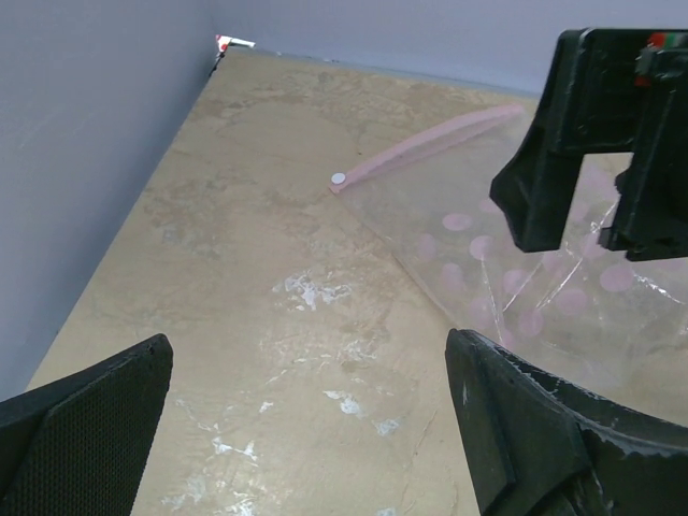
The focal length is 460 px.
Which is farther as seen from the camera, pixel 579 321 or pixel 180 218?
pixel 180 218

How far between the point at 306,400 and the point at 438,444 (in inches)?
4.66

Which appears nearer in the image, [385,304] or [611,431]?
[611,431]

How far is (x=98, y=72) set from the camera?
1.543 feet

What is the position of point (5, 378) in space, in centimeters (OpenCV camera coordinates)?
(-31.7, 11.3, 42.5)

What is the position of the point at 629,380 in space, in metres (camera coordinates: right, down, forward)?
(0.259, 0.111, 0.416)

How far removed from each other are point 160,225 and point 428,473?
36.8 cm

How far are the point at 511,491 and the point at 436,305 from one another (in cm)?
36.4

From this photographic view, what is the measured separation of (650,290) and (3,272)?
615 mm

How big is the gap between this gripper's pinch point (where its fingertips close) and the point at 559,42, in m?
0.159

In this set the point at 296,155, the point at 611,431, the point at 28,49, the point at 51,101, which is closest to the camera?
the point at 611,431

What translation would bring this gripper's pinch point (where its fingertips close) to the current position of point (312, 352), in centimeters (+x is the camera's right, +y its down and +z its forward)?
(-2.0, 6.2, 28.3)

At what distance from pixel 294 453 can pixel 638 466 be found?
366 millimetres

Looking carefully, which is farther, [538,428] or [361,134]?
[361,134]

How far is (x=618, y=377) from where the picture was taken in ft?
1.370

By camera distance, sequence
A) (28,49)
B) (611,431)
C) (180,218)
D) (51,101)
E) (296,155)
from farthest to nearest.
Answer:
(296,155), (180,218), (51,101), (28,49), (611,431)

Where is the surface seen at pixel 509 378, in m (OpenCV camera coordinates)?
(0.037, 0.027, 0.102)

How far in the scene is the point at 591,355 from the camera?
428 mm

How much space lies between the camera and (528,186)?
0.247 meters

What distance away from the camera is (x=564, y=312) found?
17.73 inches

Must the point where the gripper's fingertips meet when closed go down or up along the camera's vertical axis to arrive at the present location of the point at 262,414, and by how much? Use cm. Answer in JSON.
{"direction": "down", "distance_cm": 11.1}

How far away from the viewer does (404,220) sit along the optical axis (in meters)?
0.507

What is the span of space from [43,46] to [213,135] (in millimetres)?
204

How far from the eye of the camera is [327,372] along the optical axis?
0.420 m

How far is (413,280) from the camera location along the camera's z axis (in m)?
0.469

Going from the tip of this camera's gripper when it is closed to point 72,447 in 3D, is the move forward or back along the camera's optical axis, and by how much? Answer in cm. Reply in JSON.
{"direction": "back", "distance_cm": 6.6}

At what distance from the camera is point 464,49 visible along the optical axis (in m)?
0.615
